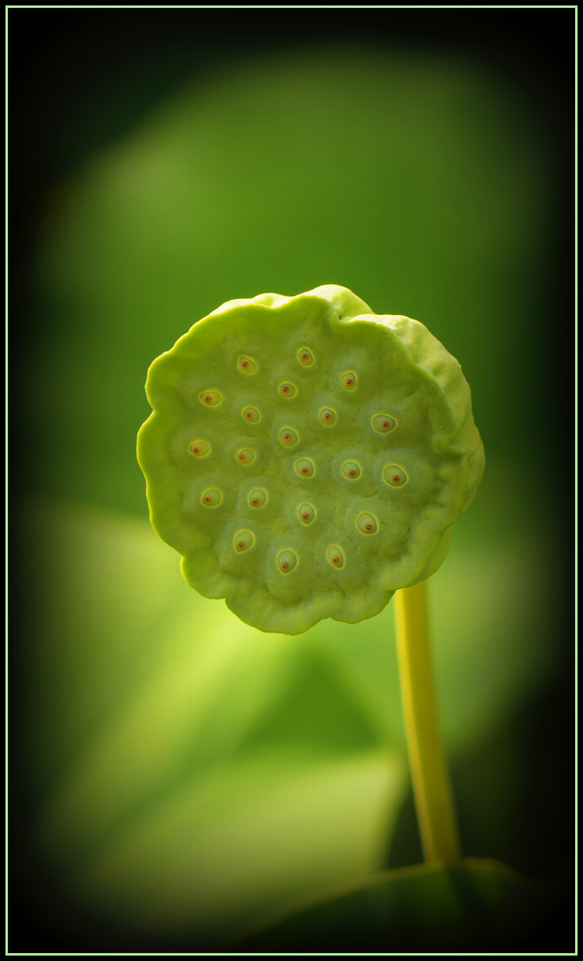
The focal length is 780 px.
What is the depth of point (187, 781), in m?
0.262
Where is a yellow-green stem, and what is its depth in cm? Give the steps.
Pixel: (425, 730)
Edge pixels: (405, 587), (441, 860)
Apparent span = √((441 − 405)² + (860 − 587)²) = 275 px
Physical span ≈ 8.2 cm
Depth = focal length × physical span / apparent span = 780 × 8.2 / 275 = 23.3 cm
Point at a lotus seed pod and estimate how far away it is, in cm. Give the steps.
Pixel: (308, 456)
Edge pixels: (152, 521), (466, 383)
Apparent span = √((466 − 152)² + (521 − 383)²) = 343 px
Physical span ≈ 8.9 cm
Depth = focal length × physical span / apparent span = 780 × 8.9 / 343 = 20.2 cm
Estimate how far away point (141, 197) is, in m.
0.293
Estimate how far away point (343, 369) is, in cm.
19.5
